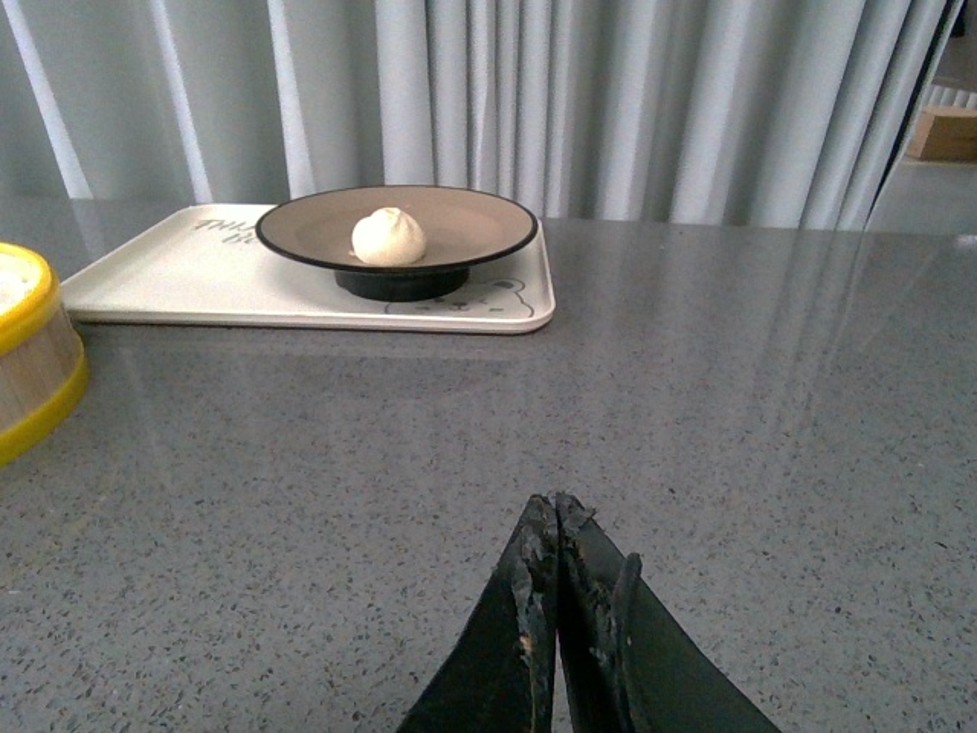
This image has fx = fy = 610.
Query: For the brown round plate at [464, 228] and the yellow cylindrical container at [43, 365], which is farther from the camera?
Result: the brown round plate
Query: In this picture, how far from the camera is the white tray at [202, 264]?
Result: approximately 55.3cm
